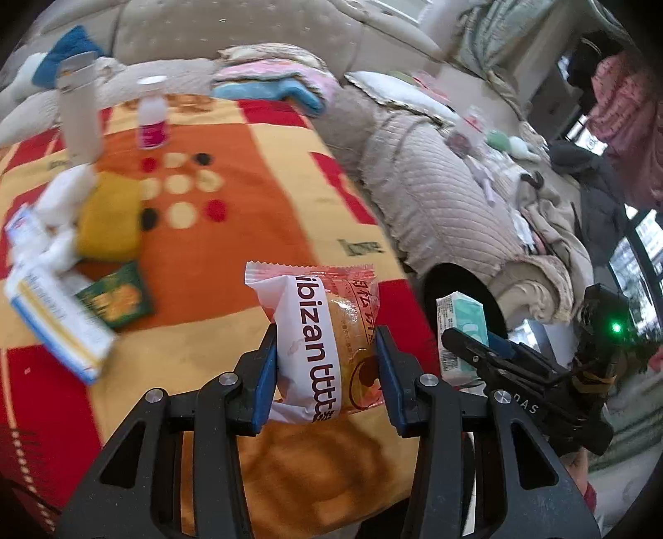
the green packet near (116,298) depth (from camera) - 15 centimetres
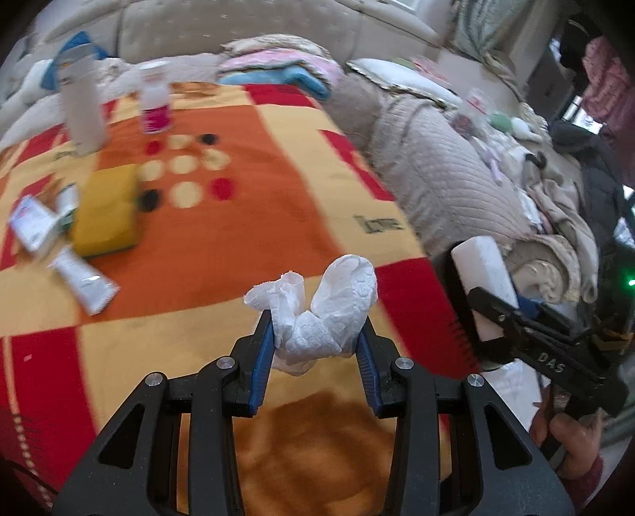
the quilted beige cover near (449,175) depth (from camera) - 75 centimetres
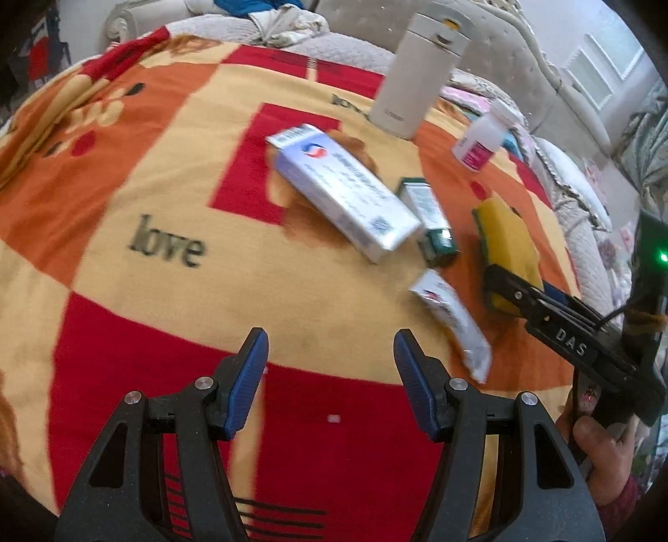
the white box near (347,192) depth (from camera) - 17 centimetres
